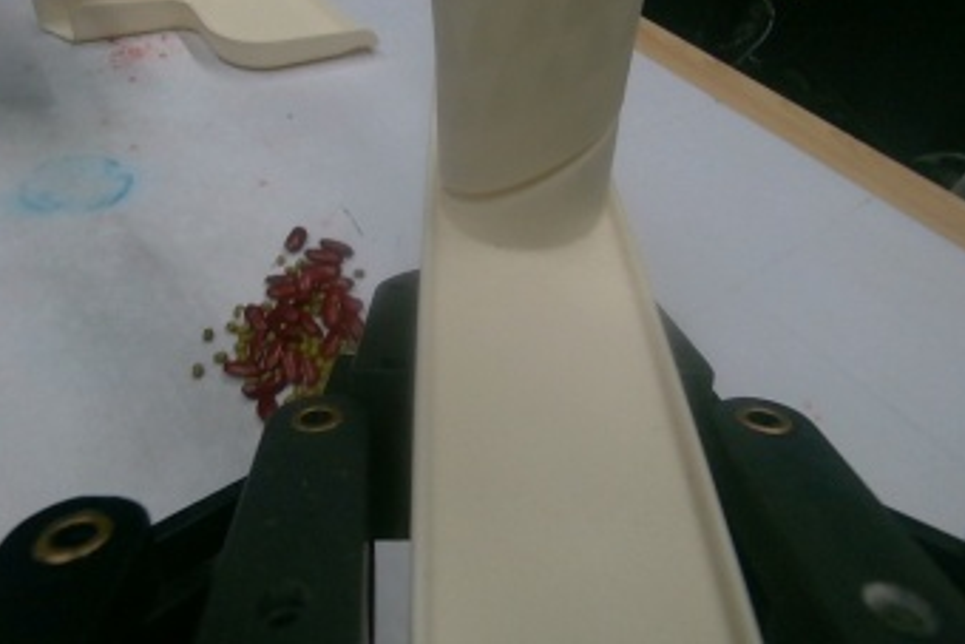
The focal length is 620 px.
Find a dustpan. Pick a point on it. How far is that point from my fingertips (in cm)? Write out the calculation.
Where the fingertips would meet: pixel (504, 339), depth ≈ 11.2 cm
Dustpan: pixel (234, 12), depth ≈ 42.9 cm
Forward = object depth - fingertip depth = 42.9 - 11.2 = 31.7 cm
Right of the fingertips ≈ -16.4 cm
Down from the fingertips ≈ -21.0 cm
Straight-line distance = √(forward² + right² + down²) = √(31.7² + (-16.4)² + (-21.0)²) = 41.4 cm
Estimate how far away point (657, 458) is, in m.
0.070
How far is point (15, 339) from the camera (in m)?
0.234
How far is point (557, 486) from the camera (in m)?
0.069
